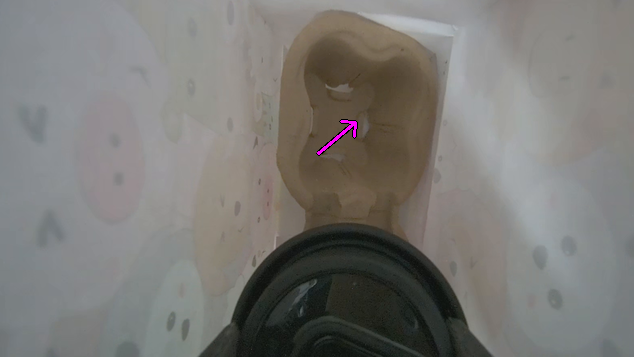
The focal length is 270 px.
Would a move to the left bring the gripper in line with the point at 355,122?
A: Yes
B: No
B
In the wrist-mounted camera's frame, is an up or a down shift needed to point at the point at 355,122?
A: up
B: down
A
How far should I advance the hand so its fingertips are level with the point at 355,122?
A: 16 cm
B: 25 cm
A
